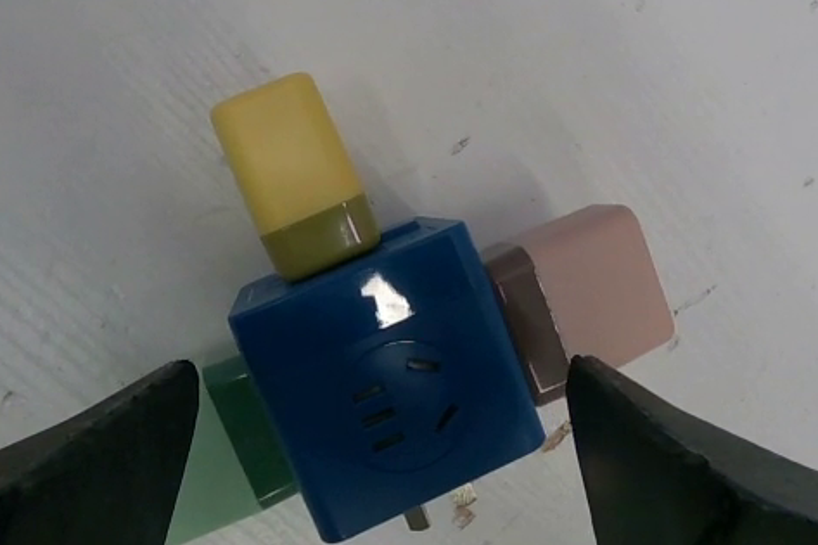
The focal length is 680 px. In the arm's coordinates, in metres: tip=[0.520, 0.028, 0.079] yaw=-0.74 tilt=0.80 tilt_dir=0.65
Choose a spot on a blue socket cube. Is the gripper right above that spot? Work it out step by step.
Blue socket cube: pixel (384, 367)
Spot straight below the gripper: (381, 368)
Offset right in the image ~ 0.001 m
Offset up in the image ~ 0.000 m
Image right, in the arm's axes = (cos(yaw), sin(yaw)) = (cos(-0.74), sin(-0.74)) = (0.738, -0.674)
Image up, in the arm's axes = (-sin(yaw), cos(yaw)) = (0.674, 0.738)
Move = offset right * image right + offset up * image up = 0.001 * (0.738, -0.674) + 0.000 * (0.674, 0.738) = (0.001, -0.001) m
Target = tip + move = (0.520, 0.028) + (0.001, -0.001) = (0.521, 0.027) m
Distance to move = sqrt(0.001**2 + (-0.001)**2) = 0.001 m
Lined up (within 0.02 m)? 0.001 < 0.02, so yes
